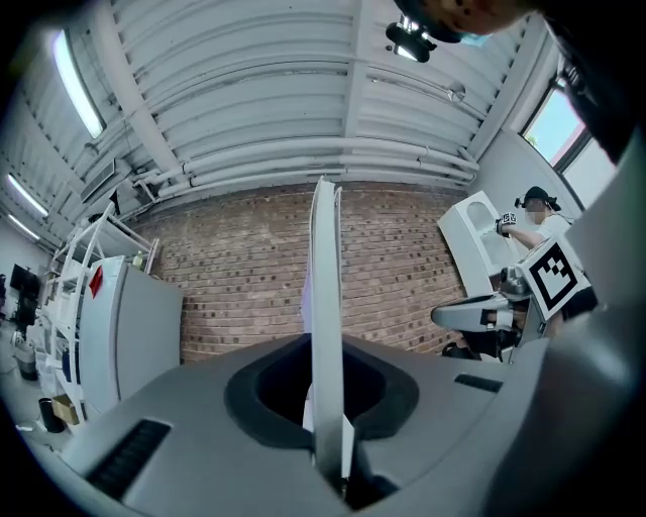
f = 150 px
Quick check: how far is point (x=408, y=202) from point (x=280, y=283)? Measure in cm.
145.8 centimetres.

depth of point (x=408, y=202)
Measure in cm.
140.8 centimetres.

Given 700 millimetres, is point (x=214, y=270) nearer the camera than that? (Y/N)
N.

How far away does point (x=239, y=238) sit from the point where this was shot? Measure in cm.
116.7 centimetres.

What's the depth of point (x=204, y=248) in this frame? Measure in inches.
44.2 inches.

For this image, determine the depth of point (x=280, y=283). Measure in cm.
103.3 centimetres.

